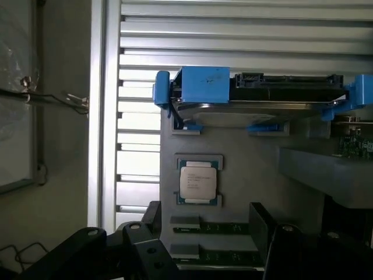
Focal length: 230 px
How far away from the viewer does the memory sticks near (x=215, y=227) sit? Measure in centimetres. Close to 27.2cm.
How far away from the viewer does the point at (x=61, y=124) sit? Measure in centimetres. Close to 111.3cm.
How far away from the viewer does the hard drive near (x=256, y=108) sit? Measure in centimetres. Close to 13.4cm.
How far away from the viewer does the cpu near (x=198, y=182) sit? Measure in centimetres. Close to 26.7cm.
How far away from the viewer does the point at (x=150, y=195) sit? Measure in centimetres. Close to 29.2cm.
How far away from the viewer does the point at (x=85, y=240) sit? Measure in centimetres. Close to 8.6cm.
